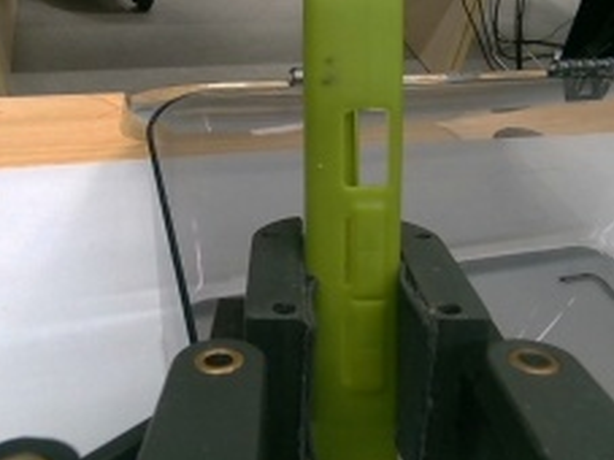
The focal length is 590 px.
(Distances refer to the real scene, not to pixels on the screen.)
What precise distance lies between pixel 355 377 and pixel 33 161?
0.282 metres

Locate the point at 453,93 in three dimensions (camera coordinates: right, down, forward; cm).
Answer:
(5.2, -4.9, 21.3)

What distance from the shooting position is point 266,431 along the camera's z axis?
6.3cm

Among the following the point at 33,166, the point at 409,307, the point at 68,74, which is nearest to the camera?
the point at 409,307

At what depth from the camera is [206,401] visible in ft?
0.214

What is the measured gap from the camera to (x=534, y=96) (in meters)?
0.226

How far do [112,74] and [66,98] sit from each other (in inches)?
49.06

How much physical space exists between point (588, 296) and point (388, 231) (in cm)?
22.3

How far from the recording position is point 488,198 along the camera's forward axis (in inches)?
10.72

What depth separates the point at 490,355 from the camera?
7.4cm

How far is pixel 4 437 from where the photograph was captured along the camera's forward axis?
0.190 m

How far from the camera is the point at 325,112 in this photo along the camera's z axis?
8.9cm

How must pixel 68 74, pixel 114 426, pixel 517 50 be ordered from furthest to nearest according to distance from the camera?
pixel 517 50 > pixel 68 74 > pixel 114 426

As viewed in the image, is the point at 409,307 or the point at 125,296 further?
the point at 125,296

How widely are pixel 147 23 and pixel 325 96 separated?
1816 millimetres

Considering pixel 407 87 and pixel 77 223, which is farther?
pixel 77 223

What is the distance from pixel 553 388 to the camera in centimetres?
6.8

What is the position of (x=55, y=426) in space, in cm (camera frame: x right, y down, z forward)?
(-8.6, 6.7, 19.5)

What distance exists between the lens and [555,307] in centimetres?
27.0

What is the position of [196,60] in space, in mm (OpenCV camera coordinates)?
(-308, -467, 1614)

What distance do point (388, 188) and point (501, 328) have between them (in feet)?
0.611
